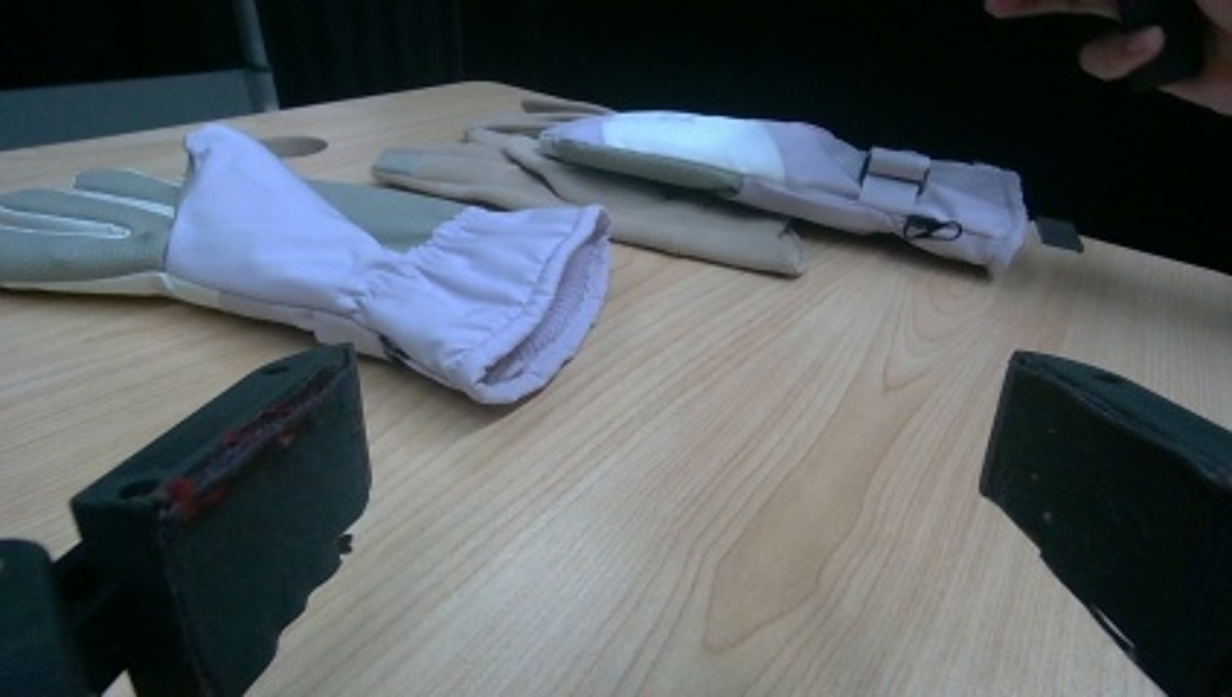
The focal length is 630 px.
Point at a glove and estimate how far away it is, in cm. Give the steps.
Location: (777, 166)
Endpoints: (588, 117), (1025, 226)
Apparent size = sqrt((1025 - 588)^2 + (226 - 117)^2) = 450 px
Physical size: about 22.6 cm
Distance = focal length * physical size / apparent size = 630 * 22.6 / 450 = 31.6 cm
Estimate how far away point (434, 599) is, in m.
0.145
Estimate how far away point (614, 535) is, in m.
0.164
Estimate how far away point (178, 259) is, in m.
0.222
